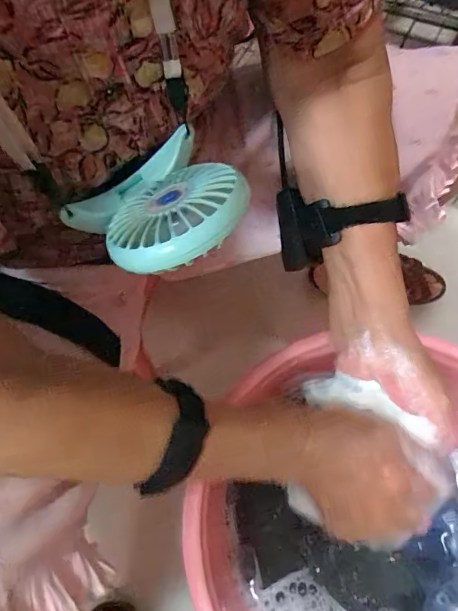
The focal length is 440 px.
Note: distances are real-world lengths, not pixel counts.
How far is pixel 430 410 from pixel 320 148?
0.20 meters

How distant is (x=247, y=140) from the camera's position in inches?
15.48

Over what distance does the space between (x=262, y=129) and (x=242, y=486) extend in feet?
1.16

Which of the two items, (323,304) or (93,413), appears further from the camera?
(323,304)

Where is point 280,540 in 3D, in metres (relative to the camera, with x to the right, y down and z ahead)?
(0.052, 0.237, 0.443)

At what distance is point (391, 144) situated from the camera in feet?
1.05

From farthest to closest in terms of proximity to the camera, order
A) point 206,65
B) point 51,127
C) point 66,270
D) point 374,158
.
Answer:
point 66,270
point 374,158
point 206,65
point 51,127

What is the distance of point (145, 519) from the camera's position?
2.074 feet

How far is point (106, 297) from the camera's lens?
404mm

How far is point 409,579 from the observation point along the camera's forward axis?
0.43 metres

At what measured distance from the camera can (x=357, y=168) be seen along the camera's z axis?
1.034ft

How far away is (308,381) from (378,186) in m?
0.16

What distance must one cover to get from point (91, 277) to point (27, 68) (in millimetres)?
192

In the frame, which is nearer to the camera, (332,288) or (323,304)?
(332,288)

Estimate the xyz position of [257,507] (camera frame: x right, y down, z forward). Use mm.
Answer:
(29, 209, 455)

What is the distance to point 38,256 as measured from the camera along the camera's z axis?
314mm

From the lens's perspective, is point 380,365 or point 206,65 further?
point 380,365

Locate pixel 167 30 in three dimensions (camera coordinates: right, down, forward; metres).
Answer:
(-0.030, -0.136, 0.217)

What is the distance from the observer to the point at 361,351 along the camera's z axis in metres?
0.33

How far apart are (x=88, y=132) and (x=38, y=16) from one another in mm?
65

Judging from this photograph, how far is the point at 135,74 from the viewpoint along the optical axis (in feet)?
0.76

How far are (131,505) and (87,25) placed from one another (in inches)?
23.82

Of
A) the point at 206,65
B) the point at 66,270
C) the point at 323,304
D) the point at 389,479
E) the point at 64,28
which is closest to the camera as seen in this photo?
the point at 64,28
